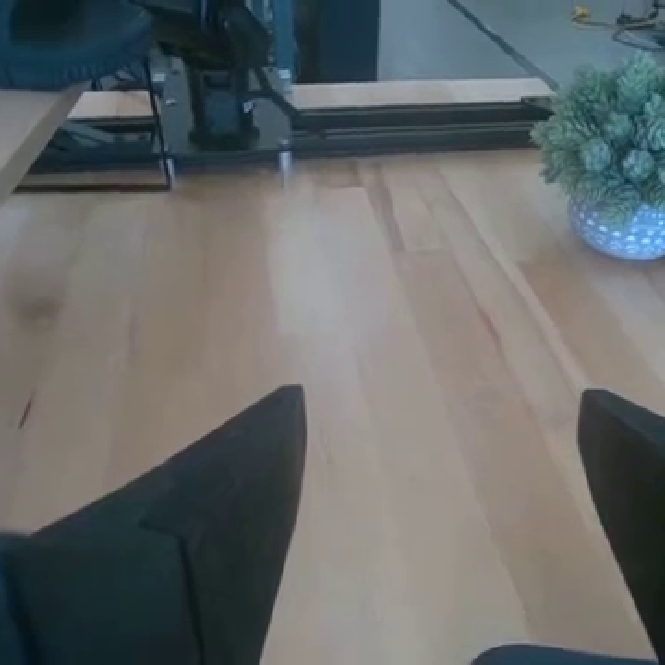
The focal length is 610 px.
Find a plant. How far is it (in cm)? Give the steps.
Position in the image: (641, 139)
Endpoints: (639, 54), (646, 204)
Size in pixels = sqrt((646 - 639)^2 + (204 - 54)^2) = 150 px
Physical size: about 10.6 cm
Distance = focal length * physical size / size in pixels = 610 * 10.6 / 150 = 43.1 cm
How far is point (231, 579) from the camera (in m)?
0.08
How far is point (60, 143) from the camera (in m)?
0.55
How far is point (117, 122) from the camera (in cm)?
59.1
